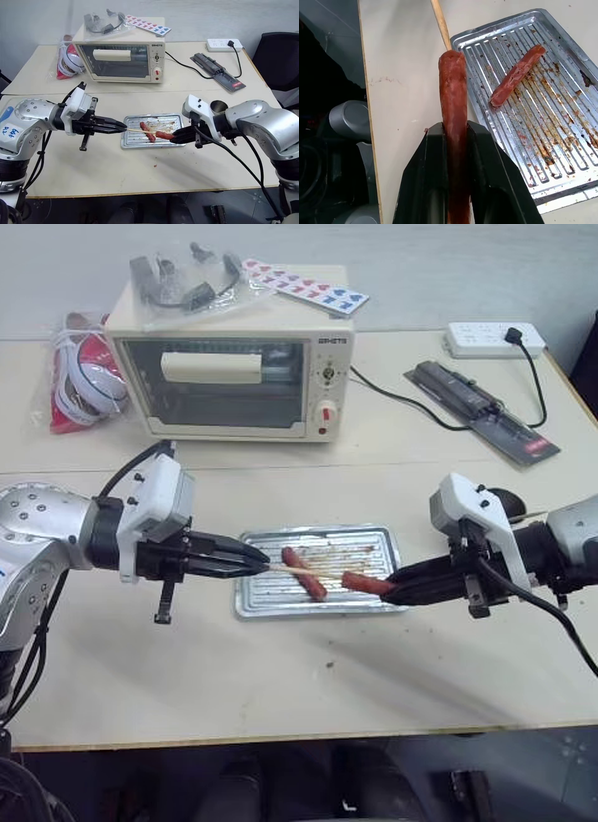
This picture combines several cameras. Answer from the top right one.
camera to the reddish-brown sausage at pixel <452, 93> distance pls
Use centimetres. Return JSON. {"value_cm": 8.8}
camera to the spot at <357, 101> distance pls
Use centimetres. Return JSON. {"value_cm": 41.9}
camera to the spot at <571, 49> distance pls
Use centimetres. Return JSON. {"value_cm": 20.7}
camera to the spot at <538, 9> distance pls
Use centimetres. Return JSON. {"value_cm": 23.7}
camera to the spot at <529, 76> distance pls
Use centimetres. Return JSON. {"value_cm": 21.1}
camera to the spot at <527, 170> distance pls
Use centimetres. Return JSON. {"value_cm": 17.5}
